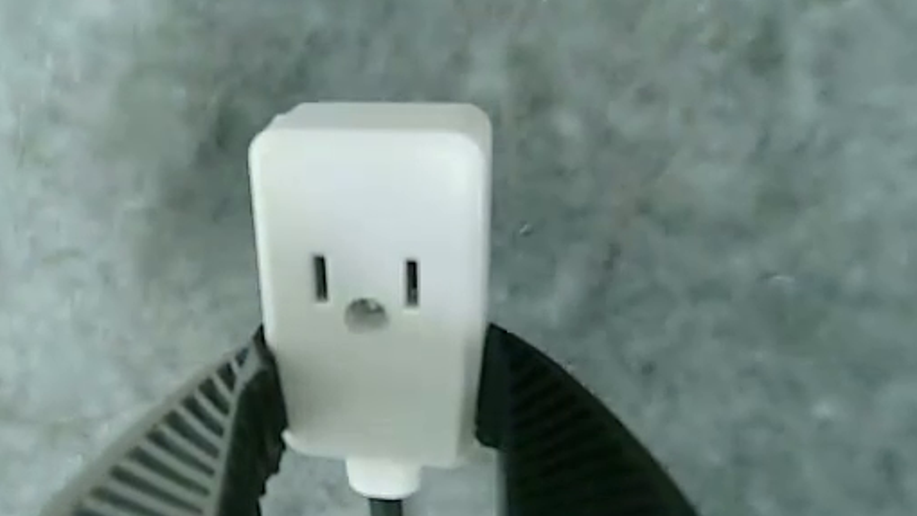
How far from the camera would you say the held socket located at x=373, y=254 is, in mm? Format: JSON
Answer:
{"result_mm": 110}
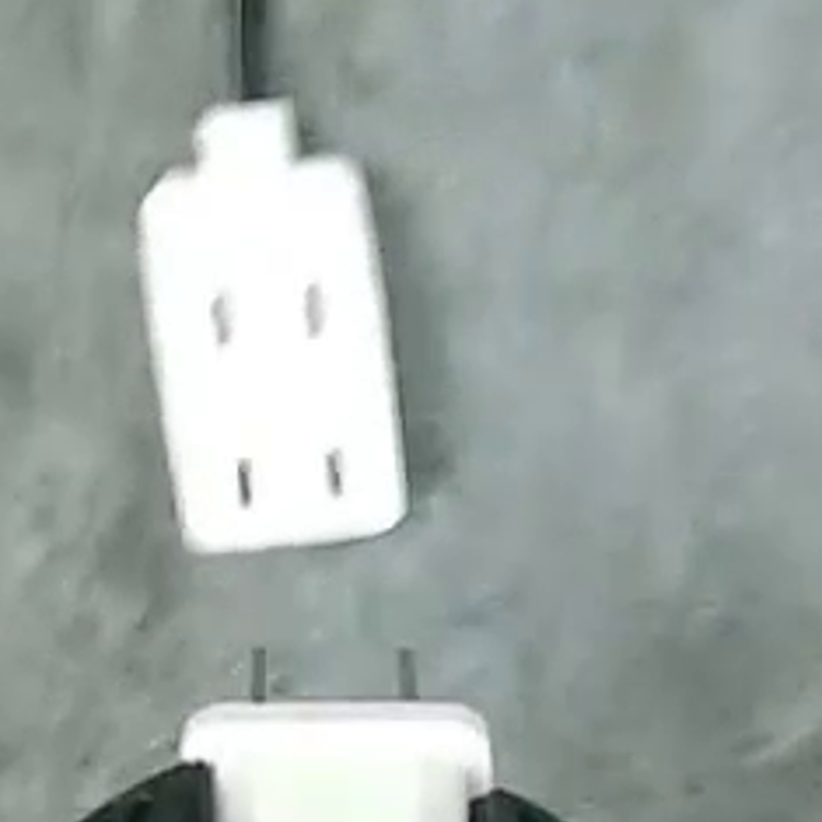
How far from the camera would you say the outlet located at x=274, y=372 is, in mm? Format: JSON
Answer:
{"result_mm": 205}
